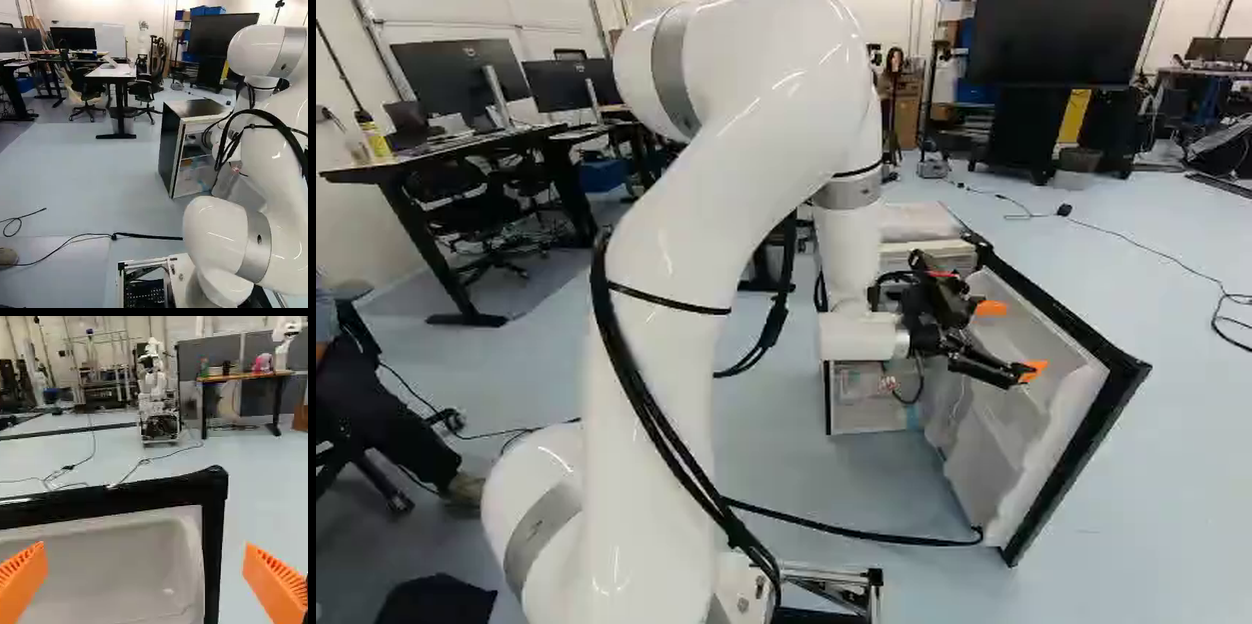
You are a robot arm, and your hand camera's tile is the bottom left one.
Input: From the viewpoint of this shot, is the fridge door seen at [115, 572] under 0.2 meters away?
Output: No
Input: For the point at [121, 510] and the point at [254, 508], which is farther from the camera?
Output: point at [254, 508]
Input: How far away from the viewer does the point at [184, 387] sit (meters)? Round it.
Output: 3.7
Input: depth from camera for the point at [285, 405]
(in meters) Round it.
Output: 3.7
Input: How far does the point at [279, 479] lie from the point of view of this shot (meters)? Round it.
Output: 2.1
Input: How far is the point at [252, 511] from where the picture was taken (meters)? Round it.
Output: 1.7
